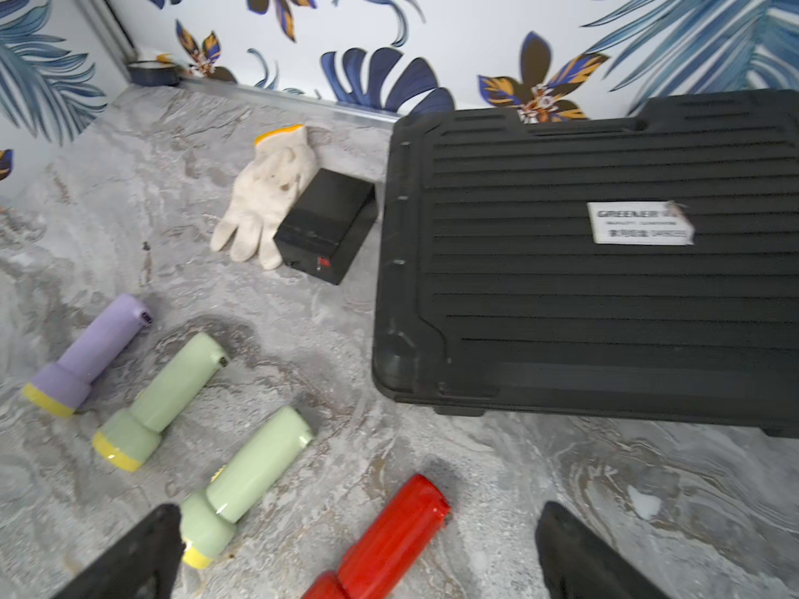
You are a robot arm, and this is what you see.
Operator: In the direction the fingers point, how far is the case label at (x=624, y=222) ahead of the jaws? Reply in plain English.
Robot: 222 mm.
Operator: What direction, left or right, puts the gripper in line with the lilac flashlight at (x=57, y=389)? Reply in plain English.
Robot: Left for the lilac flashlight at (x=57, y=389).
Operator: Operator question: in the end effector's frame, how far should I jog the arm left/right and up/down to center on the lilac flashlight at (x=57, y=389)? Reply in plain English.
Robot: Move 280 mm left and 115 mm down.
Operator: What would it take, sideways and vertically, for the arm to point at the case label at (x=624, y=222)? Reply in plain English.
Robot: Roughly 202 mm right and 24 mm up.
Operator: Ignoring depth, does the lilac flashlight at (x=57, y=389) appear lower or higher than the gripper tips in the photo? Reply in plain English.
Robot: The lilac flashlight at (x=57, y=389) is higher in the photo.
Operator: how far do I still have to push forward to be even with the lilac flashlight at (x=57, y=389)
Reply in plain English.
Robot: 206 mm.
